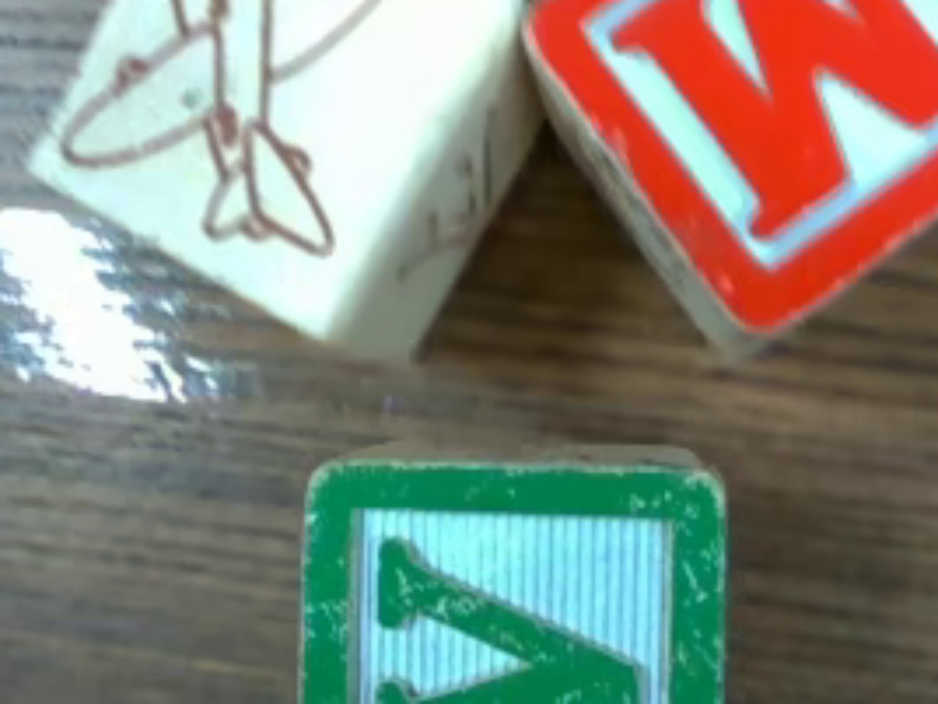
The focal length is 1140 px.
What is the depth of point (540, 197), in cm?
11.4
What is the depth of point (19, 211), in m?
0.121
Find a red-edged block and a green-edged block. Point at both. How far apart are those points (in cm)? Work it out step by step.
Red-edged block: at (806, 61), depth ≈ 8.1 cm
Green-edged block: at (509, 691), depth ≈ 8.1 cm
Offset in the image plane ≈ 5.0 cm
Depth offset = 8.1 − 8.1 = 0.0 cm
Straight-line distance = √(offset in the image plane² + depth offset²) = √(5.0² + 0.0²) = 5.0 cm
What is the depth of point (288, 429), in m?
0.116
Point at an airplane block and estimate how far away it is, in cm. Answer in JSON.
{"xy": [299, 113], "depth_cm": 8.6}
